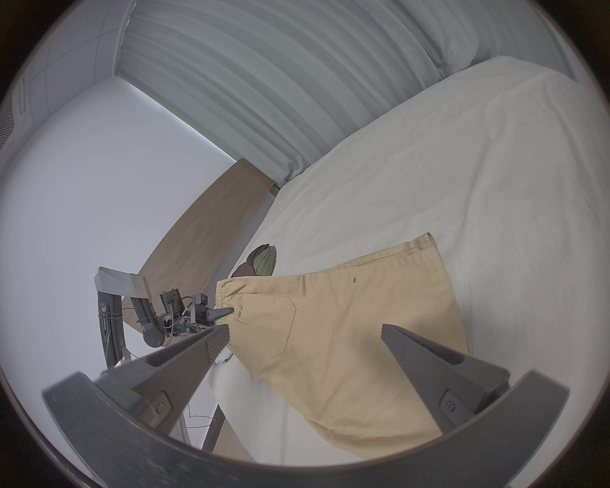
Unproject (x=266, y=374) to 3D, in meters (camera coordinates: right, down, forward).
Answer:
(-0.068, 0.233, 0.244)

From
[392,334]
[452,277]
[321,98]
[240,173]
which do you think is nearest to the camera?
[392,334]

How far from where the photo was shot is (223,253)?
3.408ft

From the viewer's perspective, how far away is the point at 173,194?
965 mm

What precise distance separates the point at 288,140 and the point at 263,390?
1397mm

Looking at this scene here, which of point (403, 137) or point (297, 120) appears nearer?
point (403, 137)

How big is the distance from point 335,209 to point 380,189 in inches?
5.98

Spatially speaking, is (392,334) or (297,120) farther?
(297,120)

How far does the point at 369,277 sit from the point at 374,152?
1.661 ft

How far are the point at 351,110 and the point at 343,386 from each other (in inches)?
49.29

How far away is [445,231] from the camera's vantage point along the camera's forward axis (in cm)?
19.4

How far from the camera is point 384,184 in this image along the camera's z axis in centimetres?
37.7

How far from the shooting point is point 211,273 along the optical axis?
37.36 inches

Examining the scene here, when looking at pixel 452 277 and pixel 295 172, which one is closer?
pixel 452 277

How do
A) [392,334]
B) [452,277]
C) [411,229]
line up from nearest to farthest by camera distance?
[392,334] → [452,277] → [411,229]

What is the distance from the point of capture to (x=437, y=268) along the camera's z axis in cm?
18.0

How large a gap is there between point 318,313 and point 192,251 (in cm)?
97.1

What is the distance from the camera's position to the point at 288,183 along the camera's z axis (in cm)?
140.2

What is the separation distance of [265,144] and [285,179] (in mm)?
342

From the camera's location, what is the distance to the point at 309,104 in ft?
2.895

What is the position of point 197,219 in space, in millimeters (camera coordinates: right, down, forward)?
(-720, -167, 987)

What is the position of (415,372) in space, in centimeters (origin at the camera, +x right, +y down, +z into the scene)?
(5.3, 6.0, 5.6)

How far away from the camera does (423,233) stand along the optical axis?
0.225 meters
